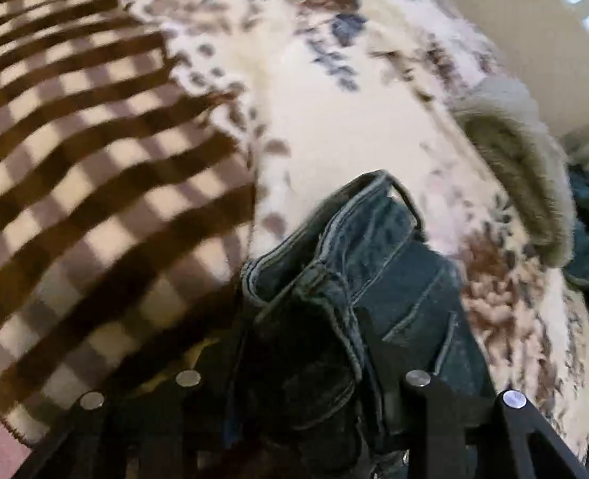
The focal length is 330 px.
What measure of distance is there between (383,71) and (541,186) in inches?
11.24

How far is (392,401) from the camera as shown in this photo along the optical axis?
0.07 metres

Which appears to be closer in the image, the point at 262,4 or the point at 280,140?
the point at 280,140

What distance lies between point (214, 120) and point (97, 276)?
4.60 inches

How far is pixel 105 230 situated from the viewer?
0.422 ft

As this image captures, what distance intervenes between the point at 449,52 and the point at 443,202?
1.721 feet

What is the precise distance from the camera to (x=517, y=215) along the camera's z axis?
416mm

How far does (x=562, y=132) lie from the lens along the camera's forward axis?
1167 millimetres

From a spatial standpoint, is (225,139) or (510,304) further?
(510,304)

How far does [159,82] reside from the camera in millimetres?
173

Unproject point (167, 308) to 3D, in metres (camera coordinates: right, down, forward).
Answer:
(-0.056, 0.031, 0.136)

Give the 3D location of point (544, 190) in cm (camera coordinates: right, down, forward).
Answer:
(36.7, -6.9, 37.1)

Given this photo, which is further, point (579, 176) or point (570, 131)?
point (570, 131)

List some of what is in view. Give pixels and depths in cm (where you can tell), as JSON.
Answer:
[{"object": "pants", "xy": [352, 274]}, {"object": "fur-trimmed garment", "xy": [523, 167], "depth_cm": 37.6}]

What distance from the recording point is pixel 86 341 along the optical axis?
0.11m

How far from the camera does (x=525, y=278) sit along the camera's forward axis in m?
0.39

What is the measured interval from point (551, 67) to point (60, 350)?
6.167 feet

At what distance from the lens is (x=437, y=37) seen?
588mm
